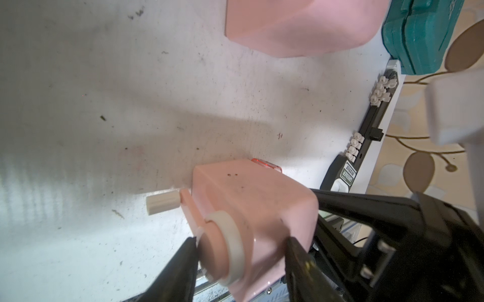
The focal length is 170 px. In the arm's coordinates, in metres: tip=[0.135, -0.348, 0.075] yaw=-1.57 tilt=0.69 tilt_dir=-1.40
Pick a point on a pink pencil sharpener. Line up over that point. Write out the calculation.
Pink pencil sharpener: at (251, 209)
Spot straight below the gripper: (241, 246)
Gap right in the picture ≈ 0.006 m
Gap up in the picture ≈ 0.022 m
Picture right, in the arm's axes = (cos(yaw), sin(yaw)) = (cos(-1.57), sin(-1.57)) = (0.001, -1.000)
Picture up, in the arm's axes = (-sin(yaw), cos(yaw)) = (1.000, 0.001)
Move = gap right × picture right + gap up × picture up = 0.006 × (0.001, -1.000) + 0.022 × (1.000, 0.001) = (0.022, -0.006) m
New position = tip + move = (0.135, -0.348) + (0.022, -0.006) = (0.157, -0.354) m
Length of the move = √(0.022² + (-0.006)²) = 0.023 m
Lined up before moving (within 0.02 m)? 0.023 ≥ 0.02, so no
